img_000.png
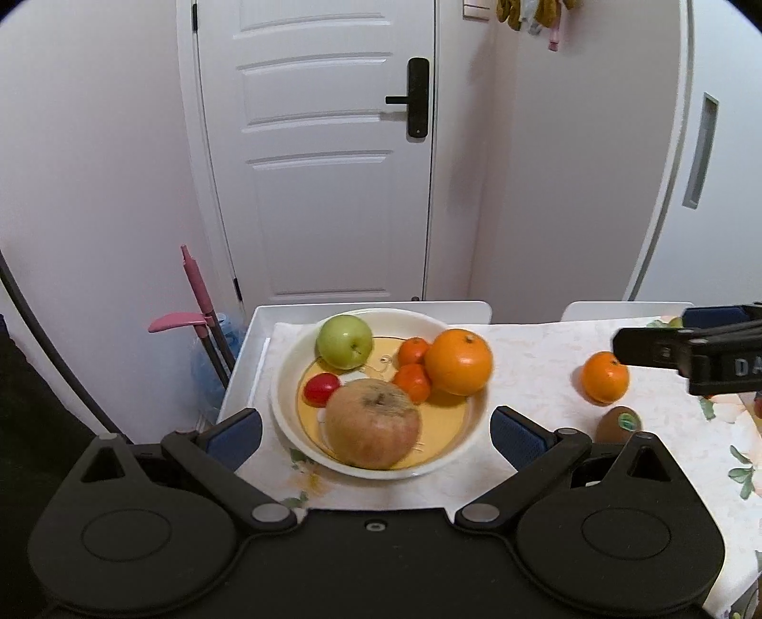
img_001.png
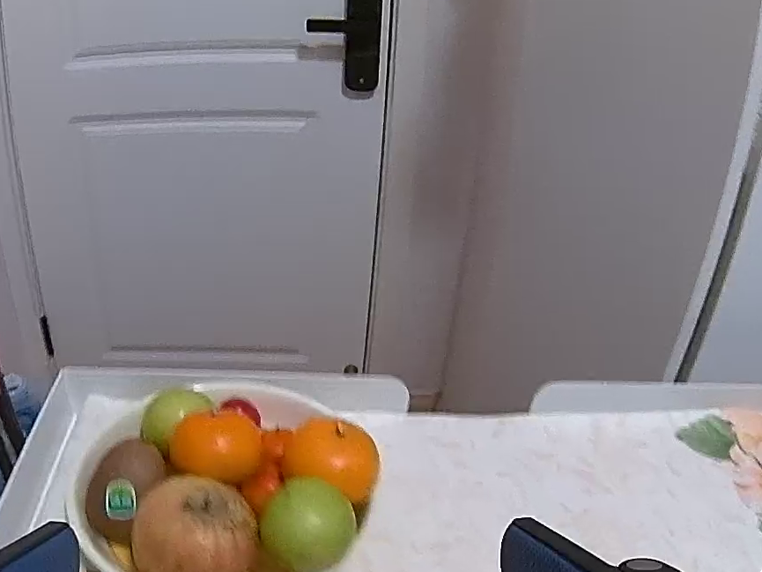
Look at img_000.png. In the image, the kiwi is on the right.
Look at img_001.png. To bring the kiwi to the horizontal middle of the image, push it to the right.
